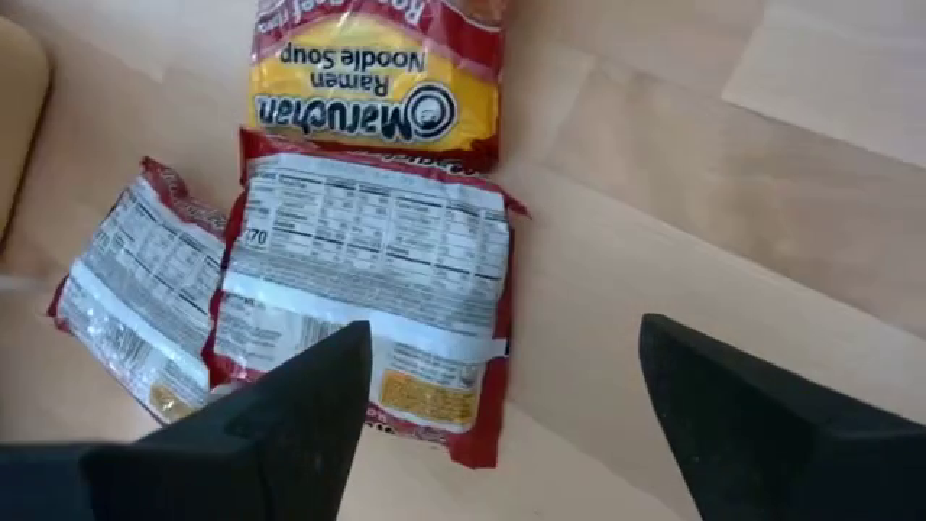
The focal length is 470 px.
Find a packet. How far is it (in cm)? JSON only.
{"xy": [139, 284], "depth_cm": 23.5}
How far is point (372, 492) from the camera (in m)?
0.220
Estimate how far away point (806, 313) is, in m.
0.156
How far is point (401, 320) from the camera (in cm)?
17.6
